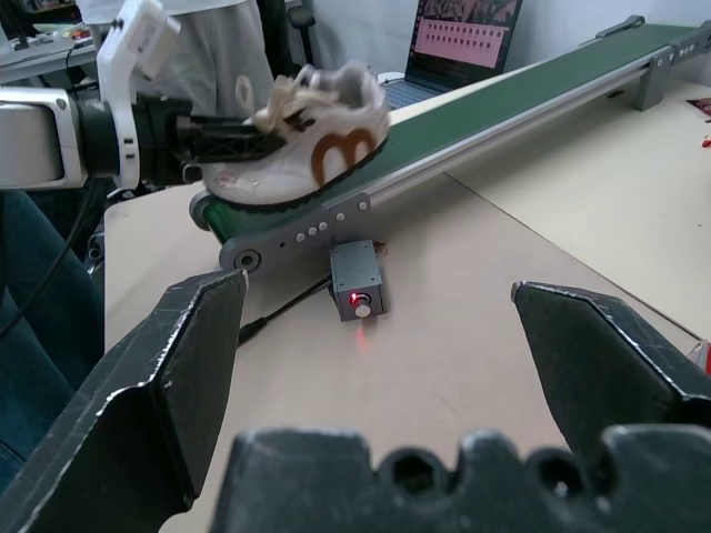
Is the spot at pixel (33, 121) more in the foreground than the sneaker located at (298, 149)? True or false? True
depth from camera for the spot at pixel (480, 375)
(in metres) Roughly 0.288m from the viewpoint.
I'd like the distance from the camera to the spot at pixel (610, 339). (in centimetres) Its depth is about 7.1cm.
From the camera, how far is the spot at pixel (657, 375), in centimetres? The camera is 6.2cm from the spot at pixel (657, 375).
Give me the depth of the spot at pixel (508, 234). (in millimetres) That's 396mm.
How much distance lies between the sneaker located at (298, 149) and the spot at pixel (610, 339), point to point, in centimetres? ~28.9cm
